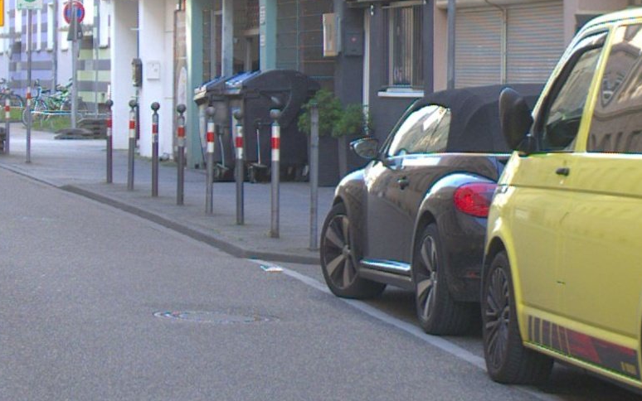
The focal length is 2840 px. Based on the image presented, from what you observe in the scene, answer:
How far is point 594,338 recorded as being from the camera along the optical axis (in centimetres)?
1279

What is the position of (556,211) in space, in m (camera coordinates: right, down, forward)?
(1.12, 0.05, 13.54)

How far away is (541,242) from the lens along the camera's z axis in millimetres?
13891

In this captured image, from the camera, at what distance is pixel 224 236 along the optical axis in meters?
25.9

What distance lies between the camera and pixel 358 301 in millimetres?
18968

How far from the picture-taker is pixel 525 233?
14178 millimetres

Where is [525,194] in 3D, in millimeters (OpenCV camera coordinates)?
(1025, -33, 14323)

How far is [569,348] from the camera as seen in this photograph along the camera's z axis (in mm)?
13383

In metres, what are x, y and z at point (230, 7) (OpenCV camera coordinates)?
(-1.44, -3.06, 45.08)

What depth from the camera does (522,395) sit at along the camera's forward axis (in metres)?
13.9

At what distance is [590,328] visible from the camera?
12834 mm

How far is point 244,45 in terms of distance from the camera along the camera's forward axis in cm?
4474
